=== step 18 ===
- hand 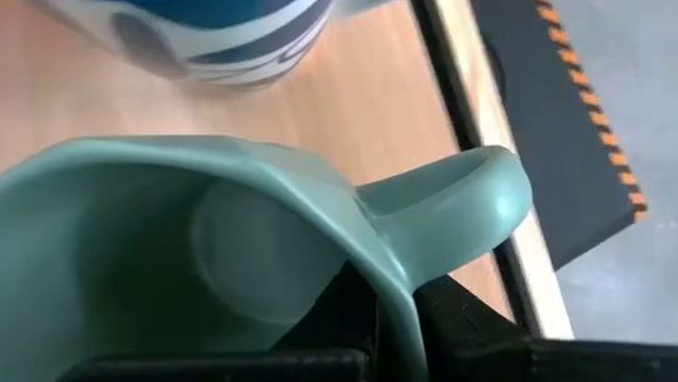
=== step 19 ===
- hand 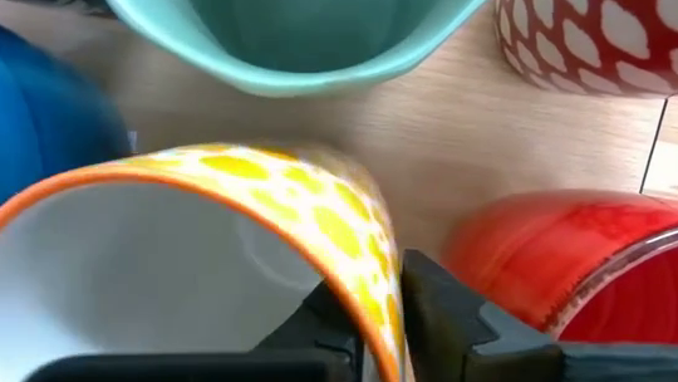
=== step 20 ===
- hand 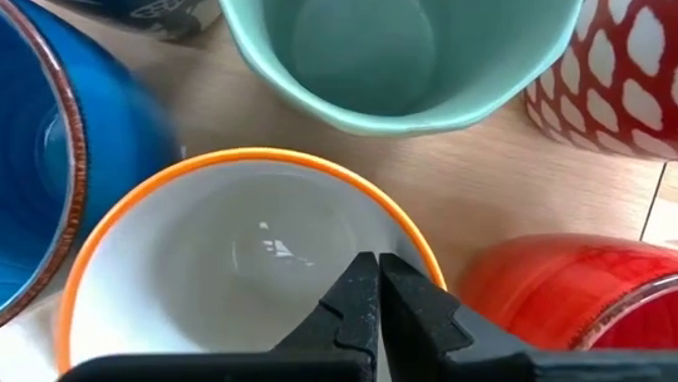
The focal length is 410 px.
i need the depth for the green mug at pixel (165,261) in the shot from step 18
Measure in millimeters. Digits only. 125
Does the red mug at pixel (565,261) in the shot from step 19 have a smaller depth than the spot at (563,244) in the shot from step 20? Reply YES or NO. YES.
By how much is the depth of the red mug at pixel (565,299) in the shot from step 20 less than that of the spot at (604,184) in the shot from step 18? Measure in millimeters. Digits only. 965
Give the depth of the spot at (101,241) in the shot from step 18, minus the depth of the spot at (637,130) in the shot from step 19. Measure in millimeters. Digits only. -71
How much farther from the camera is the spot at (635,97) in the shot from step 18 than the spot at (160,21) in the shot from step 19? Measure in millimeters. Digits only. 998
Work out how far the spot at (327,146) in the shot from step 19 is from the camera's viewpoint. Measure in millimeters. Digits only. 176
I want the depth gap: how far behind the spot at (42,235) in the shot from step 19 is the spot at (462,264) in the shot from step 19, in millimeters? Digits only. 45
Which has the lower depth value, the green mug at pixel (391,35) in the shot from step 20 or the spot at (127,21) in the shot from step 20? spot at (127,21) in the shot from step 20
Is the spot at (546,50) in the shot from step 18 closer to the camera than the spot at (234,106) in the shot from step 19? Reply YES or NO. NO.
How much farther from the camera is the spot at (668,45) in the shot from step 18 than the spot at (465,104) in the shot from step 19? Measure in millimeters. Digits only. 910
